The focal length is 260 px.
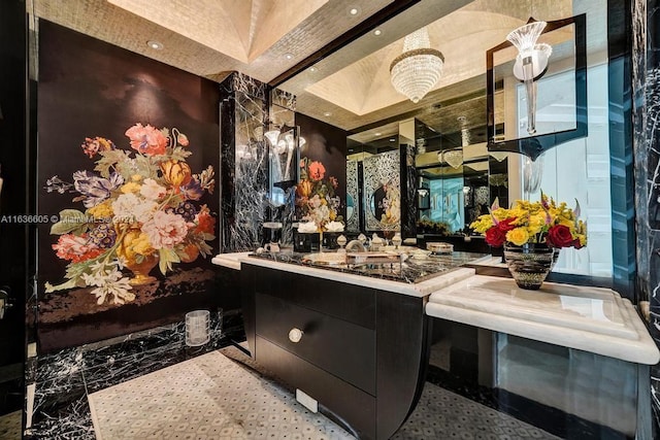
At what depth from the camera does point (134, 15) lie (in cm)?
192

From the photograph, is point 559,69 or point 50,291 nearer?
point 559,69

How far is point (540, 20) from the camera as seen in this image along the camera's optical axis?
1.43 m

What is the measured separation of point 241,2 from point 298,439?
336cm

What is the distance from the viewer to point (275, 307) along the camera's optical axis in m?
1.78

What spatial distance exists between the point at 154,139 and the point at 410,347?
269 centimetres

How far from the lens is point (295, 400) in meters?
1.83

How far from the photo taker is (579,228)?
3.73 feet

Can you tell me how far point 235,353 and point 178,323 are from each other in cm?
66

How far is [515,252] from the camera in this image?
1.17 meters

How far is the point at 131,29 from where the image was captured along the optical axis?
81.4 inches

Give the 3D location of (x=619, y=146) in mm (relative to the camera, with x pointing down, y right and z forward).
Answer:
(-327, 1294, 1182)

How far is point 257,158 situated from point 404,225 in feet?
5.82

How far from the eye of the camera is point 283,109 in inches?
118

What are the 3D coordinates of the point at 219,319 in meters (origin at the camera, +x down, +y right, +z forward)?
(1.07, -1.18, 2.82)

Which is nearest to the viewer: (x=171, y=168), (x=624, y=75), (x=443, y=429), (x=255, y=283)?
(x=624, y=75)

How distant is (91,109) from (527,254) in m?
3.15

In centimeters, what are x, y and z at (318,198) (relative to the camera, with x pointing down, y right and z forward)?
(-23, -13, 286)

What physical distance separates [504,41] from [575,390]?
6.03ft

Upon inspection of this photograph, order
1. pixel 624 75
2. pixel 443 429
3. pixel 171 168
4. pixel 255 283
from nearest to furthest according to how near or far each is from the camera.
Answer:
pixel 624 75 < pixel 443 429 < pixel 255 283 < pixel 171 168

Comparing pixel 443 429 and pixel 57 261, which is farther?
pixel 57 261

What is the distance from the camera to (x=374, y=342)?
1243 millimetres

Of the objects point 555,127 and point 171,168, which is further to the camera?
point 171,168
